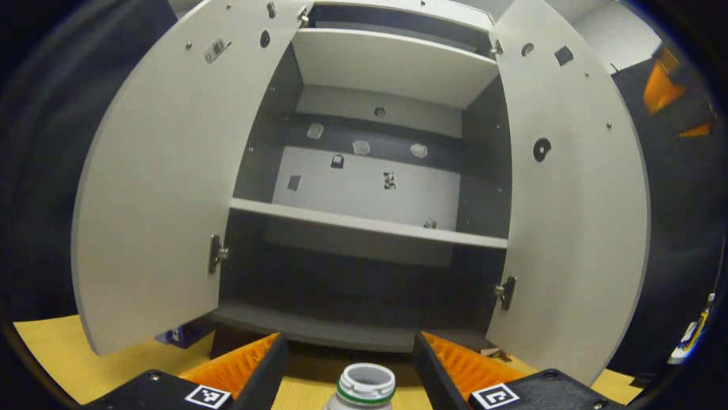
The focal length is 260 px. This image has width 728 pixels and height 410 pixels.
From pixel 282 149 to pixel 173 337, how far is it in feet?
1.852

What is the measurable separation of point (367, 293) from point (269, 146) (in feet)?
1.475

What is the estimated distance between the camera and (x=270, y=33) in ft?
1.052

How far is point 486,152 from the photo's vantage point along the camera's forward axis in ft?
1.718

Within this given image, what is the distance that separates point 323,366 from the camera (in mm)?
430

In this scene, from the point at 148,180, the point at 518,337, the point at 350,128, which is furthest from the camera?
the point at 350,128

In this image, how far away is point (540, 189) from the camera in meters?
0.315

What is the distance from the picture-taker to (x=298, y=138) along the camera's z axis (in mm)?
645

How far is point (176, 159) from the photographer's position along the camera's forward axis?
207mm

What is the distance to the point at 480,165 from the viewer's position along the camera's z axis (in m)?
0.544

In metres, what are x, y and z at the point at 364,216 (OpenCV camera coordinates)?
(0.002, 0.032, 0.635)

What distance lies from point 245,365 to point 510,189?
469mm

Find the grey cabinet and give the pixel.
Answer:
(367, 188)

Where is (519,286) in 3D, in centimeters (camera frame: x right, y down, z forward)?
(23.8, 13.6, 31.5)

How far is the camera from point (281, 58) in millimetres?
423

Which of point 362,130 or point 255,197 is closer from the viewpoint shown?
point 255,197

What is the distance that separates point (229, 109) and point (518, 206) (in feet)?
1.538

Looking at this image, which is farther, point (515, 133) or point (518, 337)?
point (515, 133)
